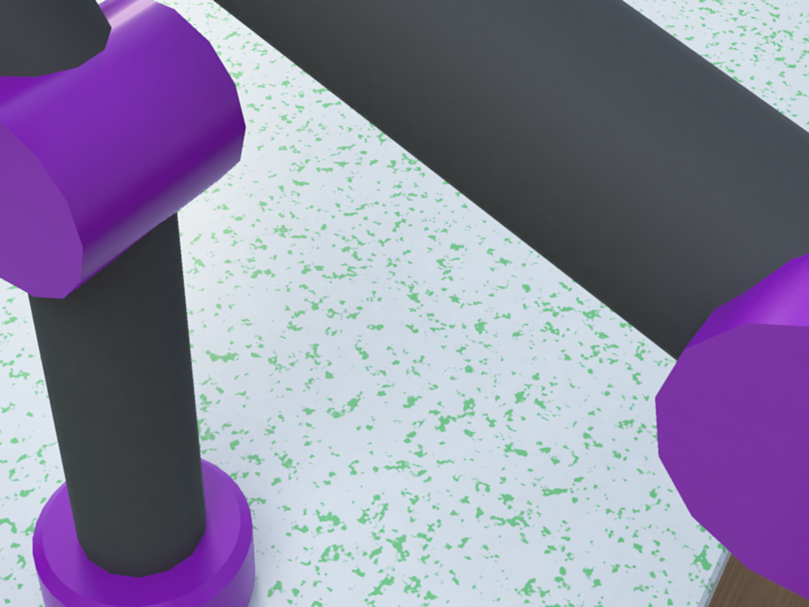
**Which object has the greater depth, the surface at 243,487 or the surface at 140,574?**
surface at 243,487

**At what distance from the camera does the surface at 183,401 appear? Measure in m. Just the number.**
0.41

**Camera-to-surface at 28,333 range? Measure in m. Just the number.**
0.58

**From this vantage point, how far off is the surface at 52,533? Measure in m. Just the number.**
0.46

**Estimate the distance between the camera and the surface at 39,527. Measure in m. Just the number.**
0.46

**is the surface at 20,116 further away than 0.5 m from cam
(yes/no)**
No.

